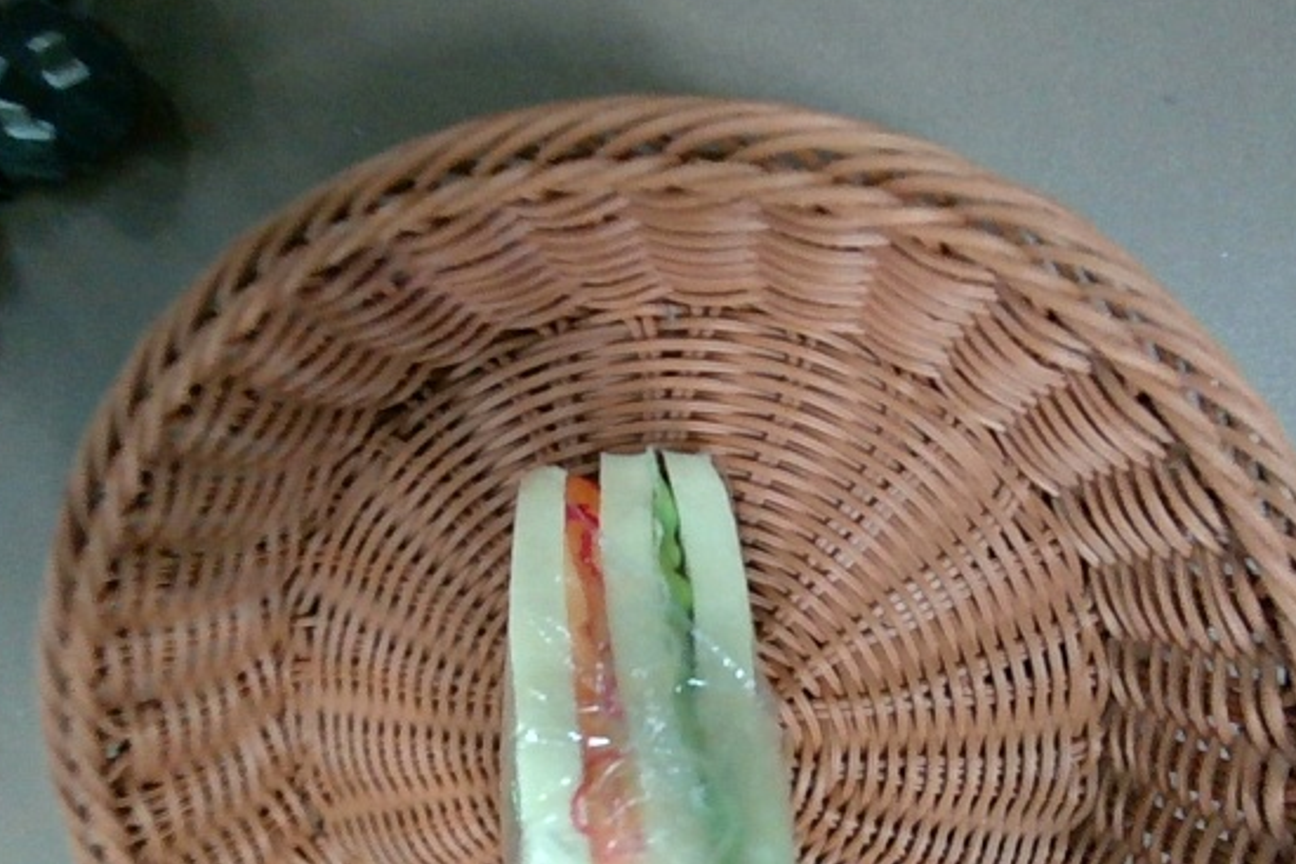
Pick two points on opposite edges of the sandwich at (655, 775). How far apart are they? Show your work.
Real size ~ 5.6 cm
Edges: (510, 787), (783, 765)
Size in pixels = sqrt((783 - 510)**2 + (787 - 765)**2) = 274 px
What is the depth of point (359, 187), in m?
0.173
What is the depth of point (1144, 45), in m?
0.194
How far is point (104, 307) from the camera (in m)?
0.245
